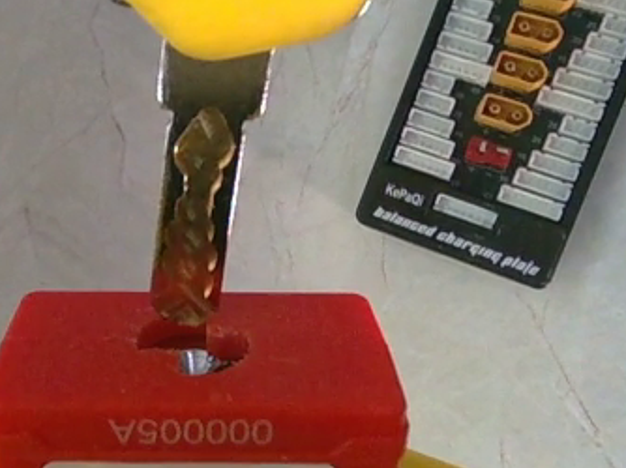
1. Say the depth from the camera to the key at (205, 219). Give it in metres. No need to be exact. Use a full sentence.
From the viewpoint of this photo, the key at (205, 219) is 0.07 metres away.
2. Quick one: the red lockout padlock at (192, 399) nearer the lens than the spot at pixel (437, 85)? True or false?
true
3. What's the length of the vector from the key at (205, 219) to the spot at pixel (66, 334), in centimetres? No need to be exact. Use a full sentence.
The key at (205, 219) and the spot at pixel (66, 334) sit about 2 centimetres from each other.
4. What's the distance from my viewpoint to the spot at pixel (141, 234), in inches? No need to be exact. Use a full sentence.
Seen from the camera, the spot at pixel (141, 234) lies at a depth of 12 inches.
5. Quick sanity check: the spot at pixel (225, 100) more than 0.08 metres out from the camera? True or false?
false
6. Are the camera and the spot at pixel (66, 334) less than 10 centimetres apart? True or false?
true
